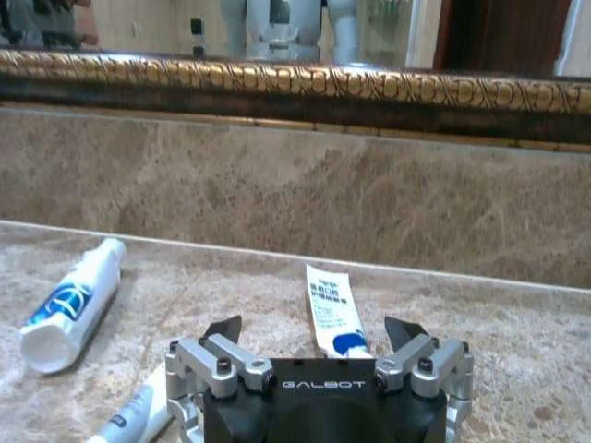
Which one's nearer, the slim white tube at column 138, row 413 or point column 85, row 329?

the slim white tube at column 138, row 413

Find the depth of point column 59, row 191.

16.3 inches

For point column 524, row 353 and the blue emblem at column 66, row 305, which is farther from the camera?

point column 524, row 353

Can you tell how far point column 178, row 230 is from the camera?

16.1 inches

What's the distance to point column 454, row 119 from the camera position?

13.1 inches

